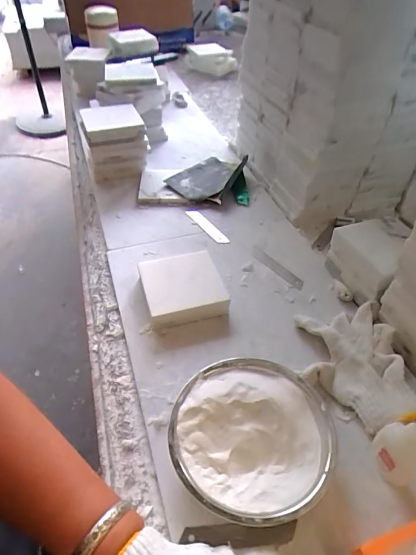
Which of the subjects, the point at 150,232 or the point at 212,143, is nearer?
the point at 150,232

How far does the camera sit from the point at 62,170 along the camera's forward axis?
6.816 ft

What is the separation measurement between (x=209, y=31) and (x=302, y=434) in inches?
50.35

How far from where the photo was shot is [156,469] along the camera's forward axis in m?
0.376

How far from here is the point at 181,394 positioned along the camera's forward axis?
15.18 inches

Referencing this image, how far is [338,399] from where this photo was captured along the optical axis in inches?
16.57

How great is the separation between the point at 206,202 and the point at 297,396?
0.395 metres

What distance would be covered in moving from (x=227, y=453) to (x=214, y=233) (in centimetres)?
36.0

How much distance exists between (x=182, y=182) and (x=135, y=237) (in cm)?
15.7

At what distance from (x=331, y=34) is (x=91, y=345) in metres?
0.480

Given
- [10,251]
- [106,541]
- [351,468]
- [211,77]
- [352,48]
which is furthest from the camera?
[10,251]

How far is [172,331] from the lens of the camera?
0.484m

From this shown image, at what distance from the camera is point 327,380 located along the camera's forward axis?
430 millimetres

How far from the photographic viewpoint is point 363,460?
0.382 metres

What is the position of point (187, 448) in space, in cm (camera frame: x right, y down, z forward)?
(-1.9, 15.5, 35.3)

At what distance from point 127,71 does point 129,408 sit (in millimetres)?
708

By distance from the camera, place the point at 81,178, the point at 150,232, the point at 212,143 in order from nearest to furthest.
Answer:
the point at 150,232, the point at 81,178, the point at 212,143

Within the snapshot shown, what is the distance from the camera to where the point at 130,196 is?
0.726 metres

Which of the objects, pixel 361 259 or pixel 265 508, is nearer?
pixel 265 508

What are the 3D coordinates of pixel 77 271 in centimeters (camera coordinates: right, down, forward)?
(-52.9, -2.3, 158.2)

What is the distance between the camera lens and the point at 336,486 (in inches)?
14.31

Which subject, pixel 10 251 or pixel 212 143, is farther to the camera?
pixel 10 251

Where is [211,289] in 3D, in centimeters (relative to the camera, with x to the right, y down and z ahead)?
(0.5, 1.5, 50.0)
